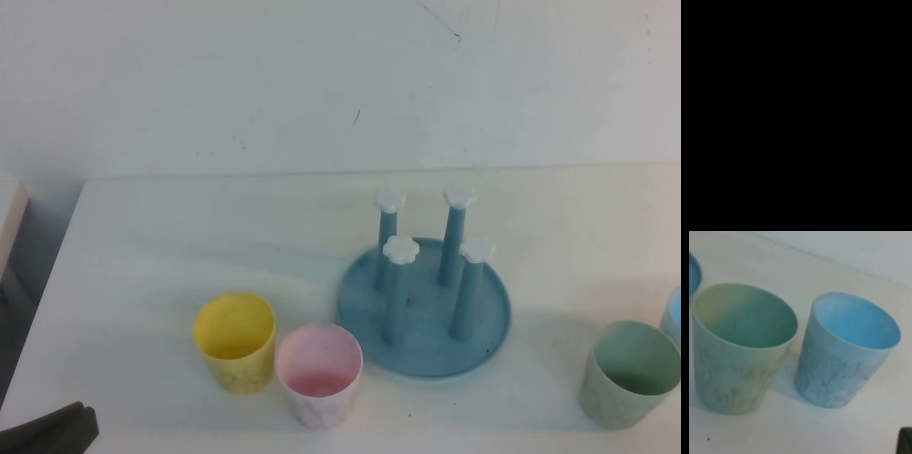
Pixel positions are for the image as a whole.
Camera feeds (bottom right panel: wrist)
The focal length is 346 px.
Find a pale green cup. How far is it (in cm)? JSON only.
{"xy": [741, 346], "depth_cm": 22.4}
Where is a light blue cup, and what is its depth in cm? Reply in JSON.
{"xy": [848, 349], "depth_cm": 26.1}
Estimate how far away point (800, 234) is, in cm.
54.7
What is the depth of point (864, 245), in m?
0.542
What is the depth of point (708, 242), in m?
0.495
